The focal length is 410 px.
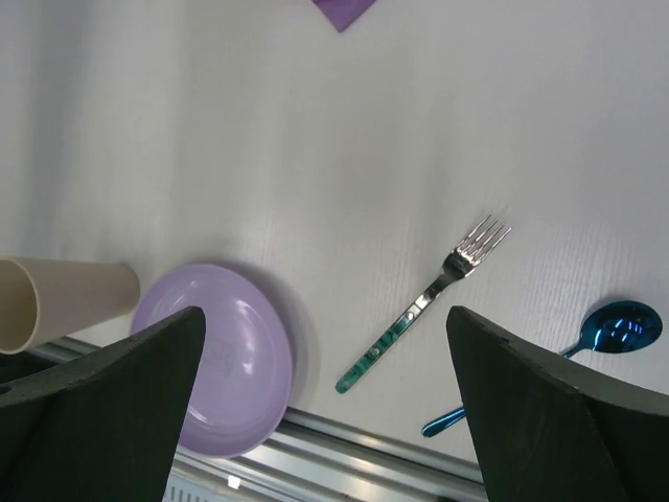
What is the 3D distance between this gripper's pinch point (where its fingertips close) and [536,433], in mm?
81

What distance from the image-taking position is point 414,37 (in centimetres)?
36.0

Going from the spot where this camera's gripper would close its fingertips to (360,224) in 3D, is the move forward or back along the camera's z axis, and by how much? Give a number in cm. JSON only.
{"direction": "forward", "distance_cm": 23.5}

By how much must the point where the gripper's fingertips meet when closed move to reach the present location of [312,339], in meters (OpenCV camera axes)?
(-0.018, 0.064, 0.256)

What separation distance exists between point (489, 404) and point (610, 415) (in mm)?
50

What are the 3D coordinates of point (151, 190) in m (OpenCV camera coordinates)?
(-0.208, -0.072, 0.462)

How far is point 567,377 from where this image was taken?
83mm

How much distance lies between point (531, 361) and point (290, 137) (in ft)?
1.143

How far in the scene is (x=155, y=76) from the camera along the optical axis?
45.2cm

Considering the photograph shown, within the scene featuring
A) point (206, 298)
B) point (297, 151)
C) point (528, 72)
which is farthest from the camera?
point (206, 298)

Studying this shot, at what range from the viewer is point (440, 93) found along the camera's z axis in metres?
0.355

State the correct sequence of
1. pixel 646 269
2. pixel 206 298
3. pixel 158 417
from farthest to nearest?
pixel 206 298 > pixel 646 269 > pixel 158 417

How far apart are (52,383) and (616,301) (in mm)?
366

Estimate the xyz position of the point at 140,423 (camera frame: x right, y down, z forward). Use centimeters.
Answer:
(-4.7, 4.1, 9.9)

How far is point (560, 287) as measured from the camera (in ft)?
1.088

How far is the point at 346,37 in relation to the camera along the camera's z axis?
37.9 cm

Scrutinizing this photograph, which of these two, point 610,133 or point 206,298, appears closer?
point 610,133

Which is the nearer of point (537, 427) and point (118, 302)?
point (537, 427)

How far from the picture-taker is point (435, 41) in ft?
1.164

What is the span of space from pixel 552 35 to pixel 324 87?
0.196 m

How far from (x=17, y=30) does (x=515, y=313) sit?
68.0 cm

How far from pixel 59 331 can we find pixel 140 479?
35.0 cm

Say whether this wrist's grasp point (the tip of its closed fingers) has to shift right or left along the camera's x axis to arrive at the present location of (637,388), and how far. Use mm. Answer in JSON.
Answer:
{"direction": "right", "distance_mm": 61}

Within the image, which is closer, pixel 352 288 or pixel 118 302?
pixel 352 288

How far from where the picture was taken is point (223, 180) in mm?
430

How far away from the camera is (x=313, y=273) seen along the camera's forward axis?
0.402 m

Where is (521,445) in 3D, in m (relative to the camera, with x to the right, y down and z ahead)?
(0.043, 0.043, 0.092)
